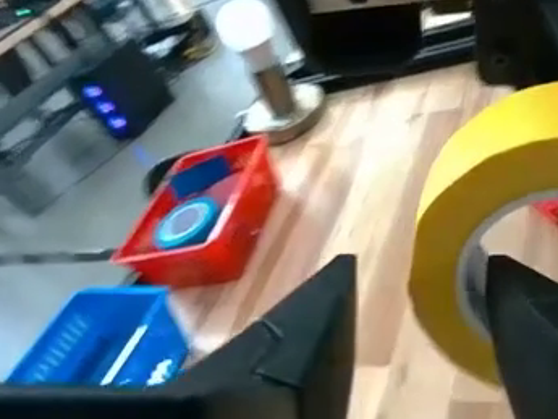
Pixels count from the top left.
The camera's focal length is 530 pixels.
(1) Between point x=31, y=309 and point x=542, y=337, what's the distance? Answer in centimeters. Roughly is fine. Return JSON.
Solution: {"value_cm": 281}
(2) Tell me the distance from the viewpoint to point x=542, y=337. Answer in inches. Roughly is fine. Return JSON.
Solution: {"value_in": 3}
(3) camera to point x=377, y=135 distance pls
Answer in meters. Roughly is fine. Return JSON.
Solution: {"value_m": 0.54}
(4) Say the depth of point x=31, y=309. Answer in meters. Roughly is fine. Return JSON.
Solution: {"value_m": 2.60}
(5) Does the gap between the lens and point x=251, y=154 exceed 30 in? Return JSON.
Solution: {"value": false}
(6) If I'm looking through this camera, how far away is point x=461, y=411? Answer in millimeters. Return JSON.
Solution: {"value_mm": 282}
